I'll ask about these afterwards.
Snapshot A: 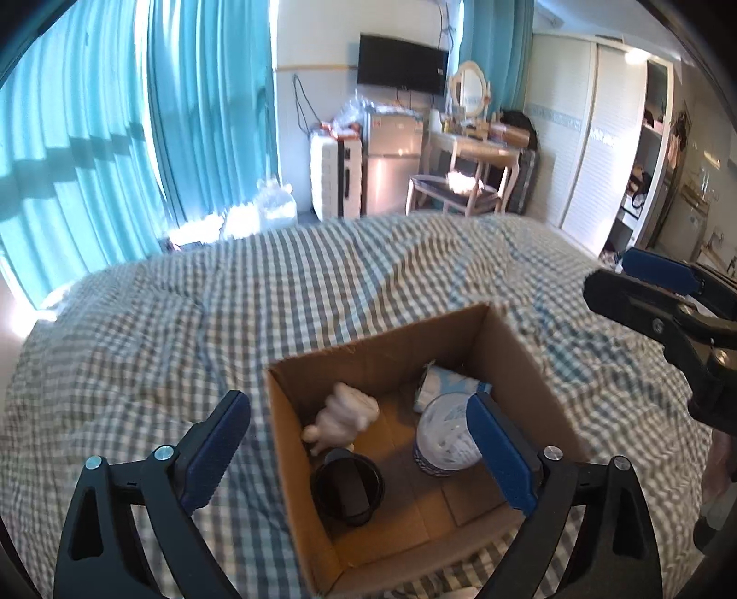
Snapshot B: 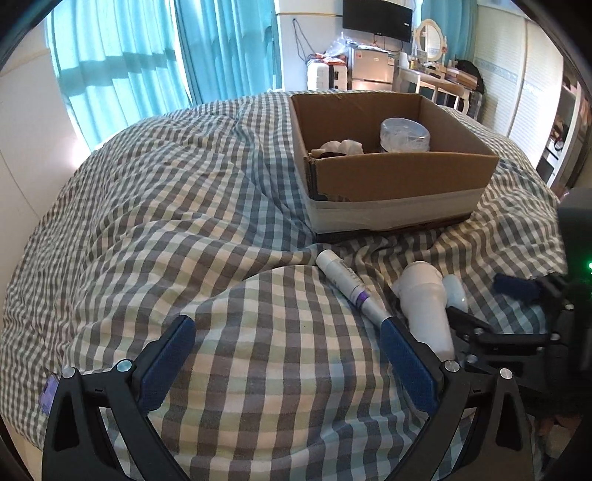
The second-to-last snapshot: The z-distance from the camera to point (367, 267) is 46.8 centimeters.
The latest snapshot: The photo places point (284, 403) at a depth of 9.9 centimeters.
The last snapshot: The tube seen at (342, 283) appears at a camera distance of 18.2 centimeters.
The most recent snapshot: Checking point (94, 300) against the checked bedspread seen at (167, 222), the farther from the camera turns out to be the checked bedspread seen at (167, 222).
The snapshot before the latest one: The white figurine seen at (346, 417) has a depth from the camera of 25.4 centimeters.
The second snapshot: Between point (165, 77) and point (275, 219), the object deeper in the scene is point (165, 77).
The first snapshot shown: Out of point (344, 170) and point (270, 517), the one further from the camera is point (344, 170).
